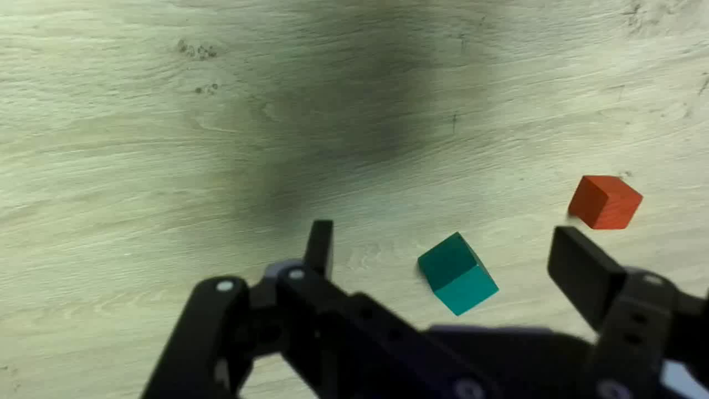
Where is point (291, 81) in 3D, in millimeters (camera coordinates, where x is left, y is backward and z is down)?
(48, -299, -88)

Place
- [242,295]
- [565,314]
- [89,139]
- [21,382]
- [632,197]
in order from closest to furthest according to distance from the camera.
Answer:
1. [242,295]
2. [89,139]
3. [632,197]
4. [21,382]
5. [565,314]

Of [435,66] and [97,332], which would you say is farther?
[97,332]

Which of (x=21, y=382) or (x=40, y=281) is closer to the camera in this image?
(x=40, y=281)

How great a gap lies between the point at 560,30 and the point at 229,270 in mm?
350

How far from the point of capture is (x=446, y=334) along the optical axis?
0.308 ft

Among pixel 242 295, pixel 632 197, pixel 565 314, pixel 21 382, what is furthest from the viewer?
pixel 565 314

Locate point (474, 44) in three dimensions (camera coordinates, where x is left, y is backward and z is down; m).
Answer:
(-0.089, -0.309, -0.120)

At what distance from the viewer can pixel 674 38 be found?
1.110 feet

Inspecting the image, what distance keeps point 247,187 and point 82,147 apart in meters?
0.120

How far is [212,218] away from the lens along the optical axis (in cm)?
35.0

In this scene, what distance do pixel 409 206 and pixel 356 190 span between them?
5.6cm

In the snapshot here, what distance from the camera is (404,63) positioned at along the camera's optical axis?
0.307 metres

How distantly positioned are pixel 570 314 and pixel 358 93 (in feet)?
1.412

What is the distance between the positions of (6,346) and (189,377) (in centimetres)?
44.0

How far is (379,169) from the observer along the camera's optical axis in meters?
0.354

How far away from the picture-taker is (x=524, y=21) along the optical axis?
0.307 m

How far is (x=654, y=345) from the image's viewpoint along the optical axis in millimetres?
84

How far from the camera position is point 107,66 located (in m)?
0.271

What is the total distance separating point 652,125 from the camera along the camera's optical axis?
1.265 ft

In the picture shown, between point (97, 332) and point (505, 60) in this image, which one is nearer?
point (505, 60)

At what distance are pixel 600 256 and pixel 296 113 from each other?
0.237m

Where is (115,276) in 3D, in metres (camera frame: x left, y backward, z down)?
(0.216, -0.364, 0.067)
